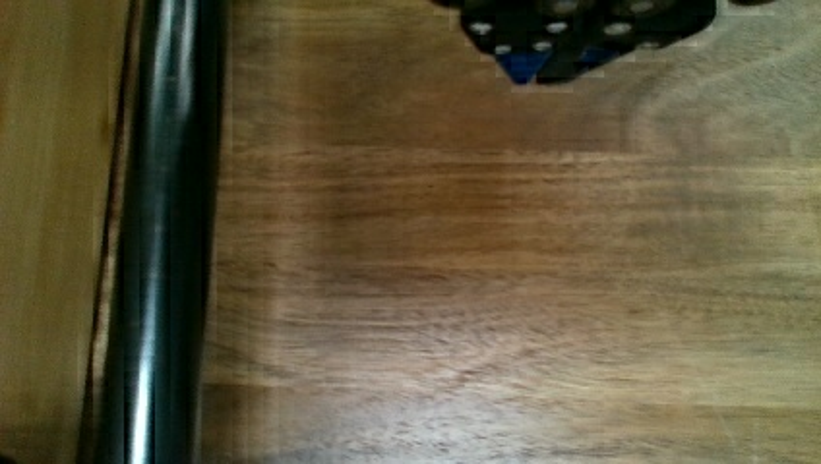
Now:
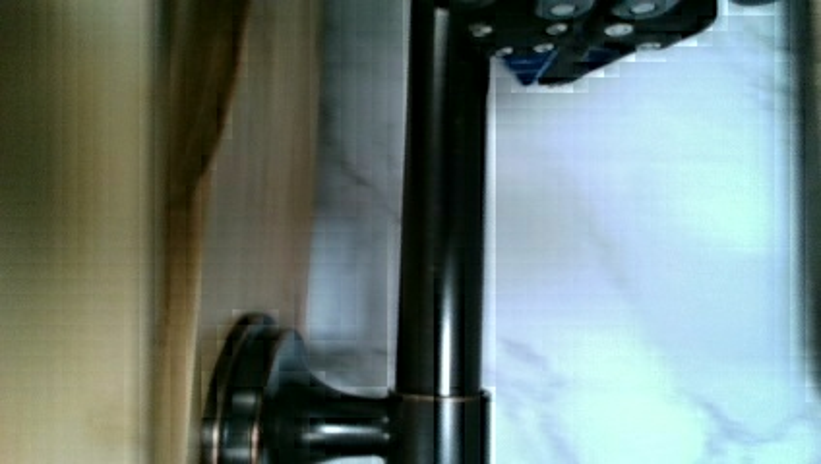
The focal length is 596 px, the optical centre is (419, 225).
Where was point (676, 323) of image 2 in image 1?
out of view
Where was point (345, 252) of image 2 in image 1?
out of view
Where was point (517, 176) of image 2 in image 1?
out of view
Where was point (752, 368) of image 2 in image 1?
out of view
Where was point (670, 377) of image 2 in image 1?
out of view
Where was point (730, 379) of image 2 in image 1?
out of view
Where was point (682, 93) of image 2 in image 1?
out of view
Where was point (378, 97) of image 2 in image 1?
out of view
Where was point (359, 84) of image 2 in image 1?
out of view
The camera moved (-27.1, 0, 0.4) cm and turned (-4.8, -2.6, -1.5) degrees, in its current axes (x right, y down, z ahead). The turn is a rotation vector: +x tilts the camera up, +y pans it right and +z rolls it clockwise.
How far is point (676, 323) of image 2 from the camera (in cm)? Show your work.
In image 1: out of view, so can't triangulate
Depth by eye ≈ 21.4 cm
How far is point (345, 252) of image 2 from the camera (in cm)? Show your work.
In image 1: out of view, so can't triangulate
Depth by eye ≈ 22.2 cm
